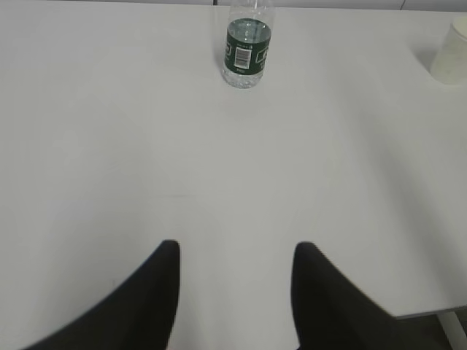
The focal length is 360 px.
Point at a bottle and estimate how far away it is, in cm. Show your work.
Position in the image: (252, 16)
Opposite edges: (227, 39), (268, 46)
Size in the image = √((268 − 227)² + (46 − 39)²) = 42 px
Real size ≈ 5.7 cm
Distance = focal length × real size / size in the image = 360 × 5.7 / 42 = 48.9 cm
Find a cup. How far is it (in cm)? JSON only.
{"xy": [448, 69], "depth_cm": 57.1}
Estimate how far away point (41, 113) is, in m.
0.484
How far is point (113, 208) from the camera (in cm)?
40.4
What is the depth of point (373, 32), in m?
0.661
